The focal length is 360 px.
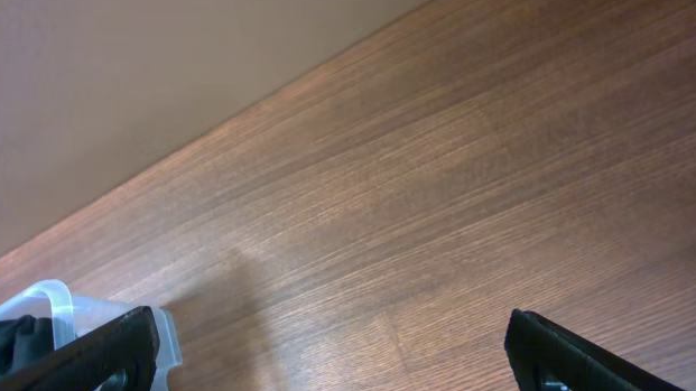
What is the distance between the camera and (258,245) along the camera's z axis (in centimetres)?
39.1

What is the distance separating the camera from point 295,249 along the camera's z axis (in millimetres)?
378

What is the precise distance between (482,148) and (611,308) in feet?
0.56

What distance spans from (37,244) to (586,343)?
625mm

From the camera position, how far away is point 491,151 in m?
0.35

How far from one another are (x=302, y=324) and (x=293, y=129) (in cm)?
21.4

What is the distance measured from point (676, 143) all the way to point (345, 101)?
1.002 ft

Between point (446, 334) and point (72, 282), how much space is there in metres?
0.45

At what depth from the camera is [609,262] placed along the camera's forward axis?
29.9 cm

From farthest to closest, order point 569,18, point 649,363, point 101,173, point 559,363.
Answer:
point 101,173, point 569,18, point 649,363, point 559,363

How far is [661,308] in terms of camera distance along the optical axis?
0.923ft

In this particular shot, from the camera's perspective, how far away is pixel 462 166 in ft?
1.17

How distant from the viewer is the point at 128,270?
1.406ft

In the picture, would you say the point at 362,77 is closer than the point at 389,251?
No

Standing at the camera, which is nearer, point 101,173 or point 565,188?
point 565,188

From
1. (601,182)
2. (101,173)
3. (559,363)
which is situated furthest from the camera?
(101,173)

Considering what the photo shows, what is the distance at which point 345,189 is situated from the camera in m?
0.38

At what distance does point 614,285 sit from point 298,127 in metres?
0.34

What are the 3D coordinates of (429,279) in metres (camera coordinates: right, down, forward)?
(0.074, 0.077, 0.333)

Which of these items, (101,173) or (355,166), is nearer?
(355,166)

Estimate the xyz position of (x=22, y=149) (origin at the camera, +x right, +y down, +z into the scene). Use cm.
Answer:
(-33.2, -4.7, 36.1)

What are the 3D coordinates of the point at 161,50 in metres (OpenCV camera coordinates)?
(-0.173, -0.134, 0.331)

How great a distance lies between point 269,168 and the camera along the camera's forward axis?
0.41 meters
